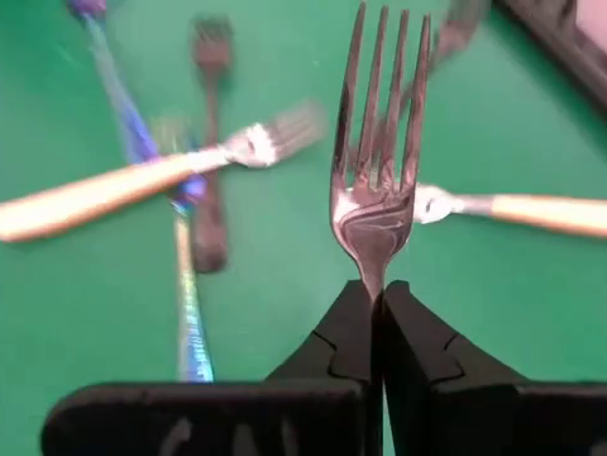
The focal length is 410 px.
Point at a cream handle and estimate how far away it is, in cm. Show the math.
Pixel: (591, 217)
Edges: (573, 232), (575, 200)
Size in pixels = sqrt((575 - 573)^2 + (232 - 200)^2) = 32 px
True size ≈ 2.2 cm
Distance from the camera = focal length * true size / size in pixels = 410 * 2.2 / 32 = 28.2 cm
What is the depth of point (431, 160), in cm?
28.7
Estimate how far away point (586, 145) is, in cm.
30.5
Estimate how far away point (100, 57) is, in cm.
28.7
